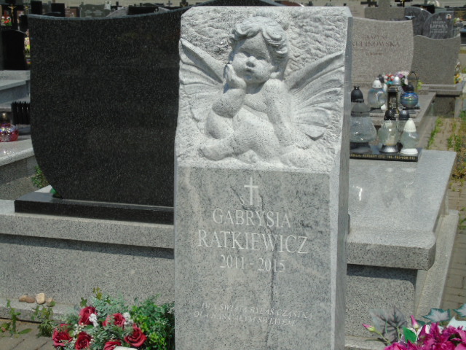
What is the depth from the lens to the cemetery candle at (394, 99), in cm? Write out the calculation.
Edge pixels: (396, 86), (395, 113)
True size parallel to the image plane ≈ 24.7 cm
Size in pixels = √((396 - 395)² + (113 - 86)²) = 27 px
Focal length ≈ 830 px
Distance = focal length × true size / size in pixels = 830 × 24.7 / 27 = 759.3 cm
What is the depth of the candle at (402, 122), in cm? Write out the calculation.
Edge pixels: (403, 108), (399, 139)
True size parallel to the image plane ≈ 19.8 cm
Size in pixels = √((403 - 399)² + (139 - 108)²) = 31 px
Distance = focal length × true size / size in pixels = 830 × 19.8 / 31 = 530.1 cm
